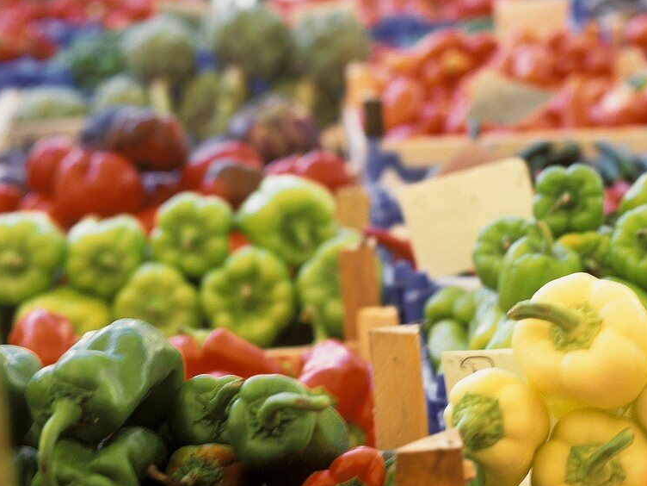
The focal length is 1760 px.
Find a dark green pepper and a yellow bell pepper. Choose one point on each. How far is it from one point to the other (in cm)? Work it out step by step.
Dark green pepper: at (103, 387), depth ≈ 114.3 cm
Yellow bell pepper: at (584, 340), depth ≈ 116.4 cm
Offset across the image ≈ 31.7 cm
Depth offset = 116.4 - 114.3 = 2.1 cm
Straight-line distance = sqrt(offset across the image^2 + depth offset^2) = sqrt(31.7^2 + 2.1^2) = 31.8 cm
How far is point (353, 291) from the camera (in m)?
1.627
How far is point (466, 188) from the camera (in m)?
1.660
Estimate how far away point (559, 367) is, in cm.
116.8
